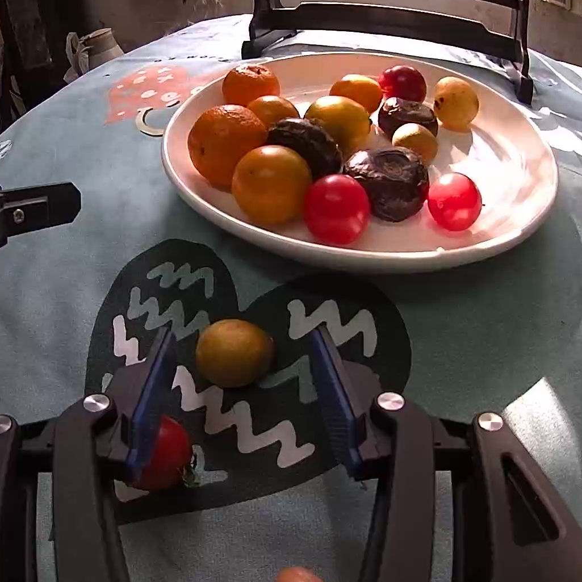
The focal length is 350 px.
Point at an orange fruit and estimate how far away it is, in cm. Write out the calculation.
Location: (226, 132)
Endpoints: (199, 172), (247, 109)
Span in pixels = sqrt((247 - 199)^2 + (172 - 109)^2) = 79 px
True span: about 4.3 cm
Depth = focal length * true span / span in pixels = 350 * 4.3 / 79 = 19.1 cm
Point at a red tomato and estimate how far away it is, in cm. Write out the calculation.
Location: (336, 208)
Endpoints: (304, 209), (369, 209)
Span in pixels = 369 - 304 = 65 px
True span: about 2.9 cm
Depth = focal length * true span / span in pixels = 350 * 2.9 / 65 = 15.6 cm
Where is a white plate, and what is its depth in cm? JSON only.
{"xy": [506, 157], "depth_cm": 18.2}
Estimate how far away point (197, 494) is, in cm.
10.3
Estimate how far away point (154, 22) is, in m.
1.137
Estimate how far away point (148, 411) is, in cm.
8.0
